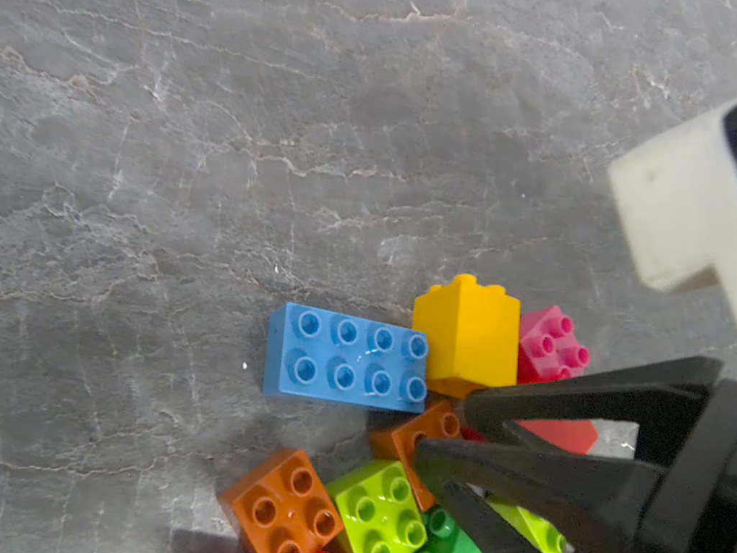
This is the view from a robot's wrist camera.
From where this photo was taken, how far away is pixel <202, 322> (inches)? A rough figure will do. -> 7
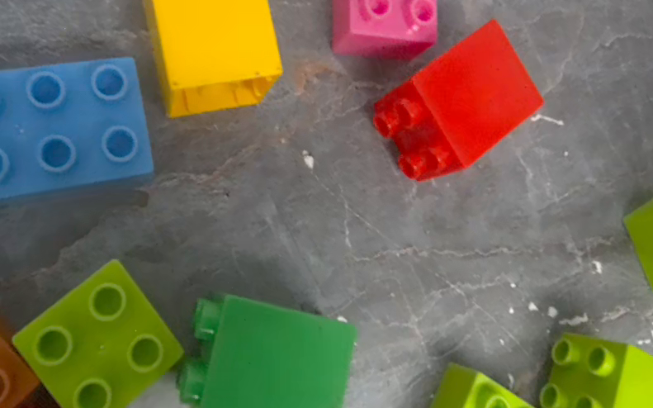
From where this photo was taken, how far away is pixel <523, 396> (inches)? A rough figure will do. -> 8
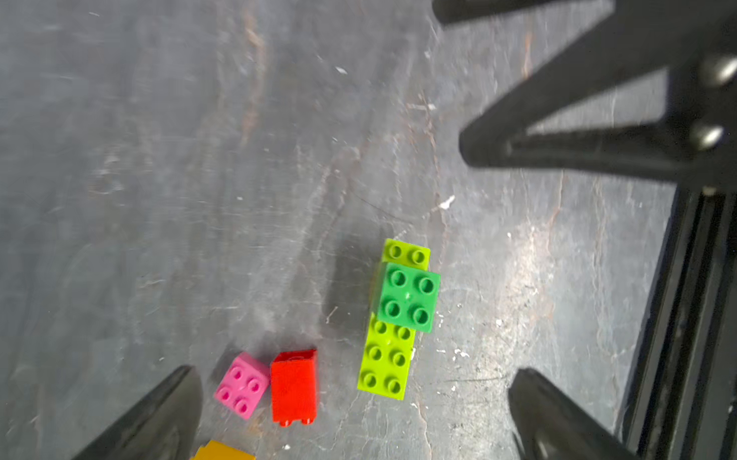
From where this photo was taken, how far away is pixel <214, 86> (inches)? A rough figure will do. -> 12
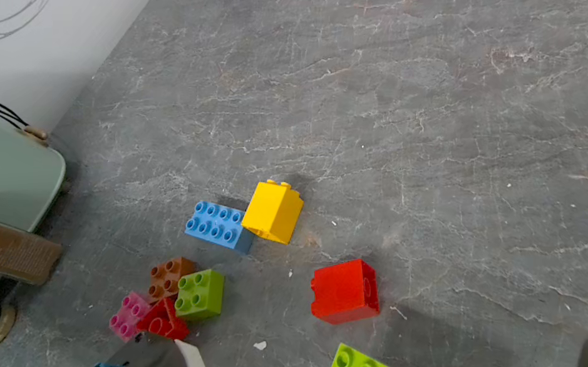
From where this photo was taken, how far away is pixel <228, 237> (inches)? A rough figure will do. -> 16
